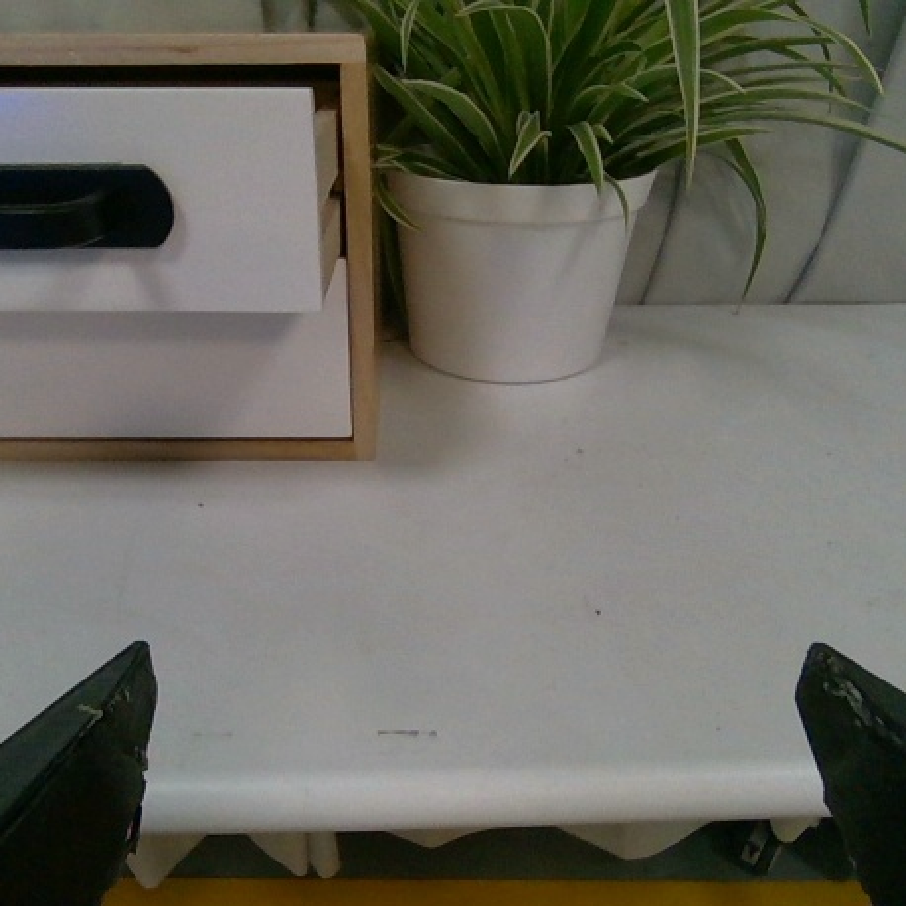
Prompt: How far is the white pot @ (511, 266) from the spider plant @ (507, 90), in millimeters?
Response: 101 mm.

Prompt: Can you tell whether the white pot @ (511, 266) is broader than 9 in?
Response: No.

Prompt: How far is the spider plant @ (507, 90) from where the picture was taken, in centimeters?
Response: 46.1 cm.

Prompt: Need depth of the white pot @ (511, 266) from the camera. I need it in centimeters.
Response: 48.5 cm.

